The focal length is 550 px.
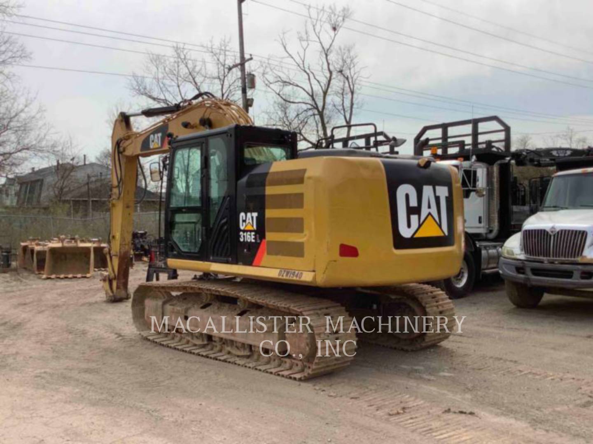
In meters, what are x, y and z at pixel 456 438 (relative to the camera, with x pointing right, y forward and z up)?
(1.16, 4.03, -1.58)

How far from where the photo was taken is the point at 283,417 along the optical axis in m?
4.49

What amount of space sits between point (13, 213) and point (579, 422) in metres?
20.9

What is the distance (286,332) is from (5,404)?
103 inches

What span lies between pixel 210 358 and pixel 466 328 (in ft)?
12.6

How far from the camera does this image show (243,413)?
4574 mm

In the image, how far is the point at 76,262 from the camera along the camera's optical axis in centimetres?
1473

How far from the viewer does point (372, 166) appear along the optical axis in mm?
5289

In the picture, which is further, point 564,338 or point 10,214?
point 10,214

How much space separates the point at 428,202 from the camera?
570cm

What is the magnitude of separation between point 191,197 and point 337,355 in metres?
2.61

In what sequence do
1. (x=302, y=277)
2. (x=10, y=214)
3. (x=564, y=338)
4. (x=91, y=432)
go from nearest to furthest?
(x=91, y=432) → (x=302, y=277) → (x=564, y=338) → (x=10, y=214)

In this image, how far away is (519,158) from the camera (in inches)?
475

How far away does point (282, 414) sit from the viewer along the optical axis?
4.54 m

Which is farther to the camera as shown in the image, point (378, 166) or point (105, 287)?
point (105, 287)

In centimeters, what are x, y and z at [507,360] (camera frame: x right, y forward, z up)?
(236, 618, -155)

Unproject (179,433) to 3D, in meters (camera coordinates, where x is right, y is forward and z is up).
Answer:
(-0.87, 4.13, -1.58)

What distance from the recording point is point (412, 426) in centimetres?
427

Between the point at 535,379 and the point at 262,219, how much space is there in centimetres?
313

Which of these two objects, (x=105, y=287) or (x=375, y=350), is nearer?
(x=375, y=350)

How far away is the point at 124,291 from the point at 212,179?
15.4ft

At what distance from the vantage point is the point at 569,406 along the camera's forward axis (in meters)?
4.71

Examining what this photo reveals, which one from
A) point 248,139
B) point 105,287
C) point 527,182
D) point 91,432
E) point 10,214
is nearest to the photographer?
point 91,432
